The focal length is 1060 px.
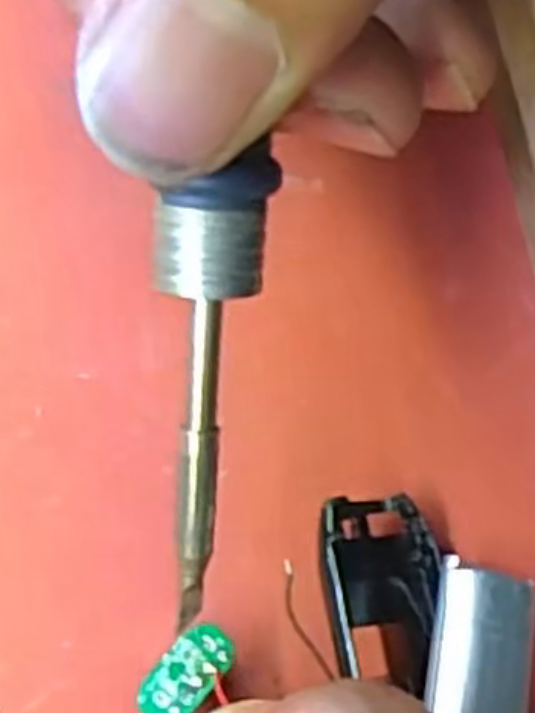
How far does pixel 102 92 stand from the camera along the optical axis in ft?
0.300

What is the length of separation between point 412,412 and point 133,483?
0.039 metres

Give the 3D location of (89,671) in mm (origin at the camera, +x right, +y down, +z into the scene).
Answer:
(-23, 41, 133)

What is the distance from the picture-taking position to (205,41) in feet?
0.297

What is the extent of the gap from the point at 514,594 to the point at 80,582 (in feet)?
0.181

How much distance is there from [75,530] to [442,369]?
0.178ft

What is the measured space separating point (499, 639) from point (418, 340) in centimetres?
4.3

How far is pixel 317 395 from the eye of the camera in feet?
0.475

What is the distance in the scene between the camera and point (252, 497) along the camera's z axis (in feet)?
0.462

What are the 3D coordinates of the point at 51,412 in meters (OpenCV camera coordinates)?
(-0.030, 0.008, 0.144)

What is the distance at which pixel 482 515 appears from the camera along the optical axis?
13.9cm

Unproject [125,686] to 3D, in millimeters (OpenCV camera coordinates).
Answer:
(-18, 42, 132)

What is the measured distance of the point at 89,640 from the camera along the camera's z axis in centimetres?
13.4

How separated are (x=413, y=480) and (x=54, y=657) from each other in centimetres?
5.3

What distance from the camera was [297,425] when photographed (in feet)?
0.471

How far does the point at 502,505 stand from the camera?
14.0 cm

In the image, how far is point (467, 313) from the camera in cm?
14.8

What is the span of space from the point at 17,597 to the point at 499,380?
0.233 feet
